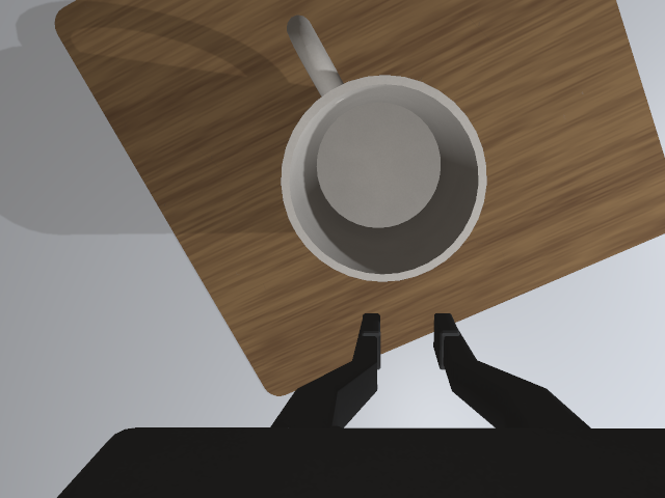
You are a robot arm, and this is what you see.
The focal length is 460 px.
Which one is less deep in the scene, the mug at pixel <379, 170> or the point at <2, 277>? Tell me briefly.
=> Looks like the mug at pixel <379, 170>.
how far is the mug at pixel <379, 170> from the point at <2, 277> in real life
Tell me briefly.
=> Roughly 236 millimetres.
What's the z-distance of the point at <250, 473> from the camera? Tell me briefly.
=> It's 65 millimetres away.
